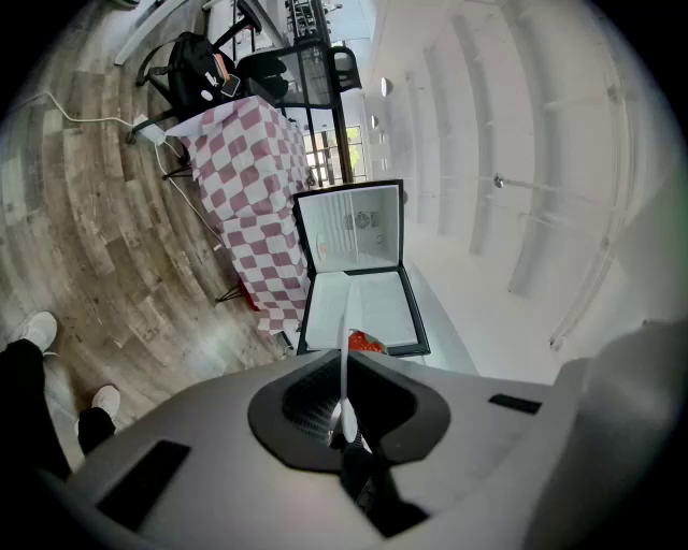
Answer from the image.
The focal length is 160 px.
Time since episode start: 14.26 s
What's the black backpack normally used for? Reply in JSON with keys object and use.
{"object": "black backpack", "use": "carrying personal belongings"}
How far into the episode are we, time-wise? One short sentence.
We are 14.26 s into the episode.
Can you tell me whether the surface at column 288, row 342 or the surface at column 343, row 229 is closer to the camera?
the surface at column 343, row 229
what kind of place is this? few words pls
indoor room with wood-look flooring
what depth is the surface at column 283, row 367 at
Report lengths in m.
0.078 m
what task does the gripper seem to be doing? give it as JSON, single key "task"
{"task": "handling a thin white item near an open case with a white interior and a red object"}
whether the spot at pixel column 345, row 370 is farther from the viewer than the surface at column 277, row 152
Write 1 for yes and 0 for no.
0
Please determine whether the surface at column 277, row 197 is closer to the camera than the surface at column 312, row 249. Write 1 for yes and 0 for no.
1
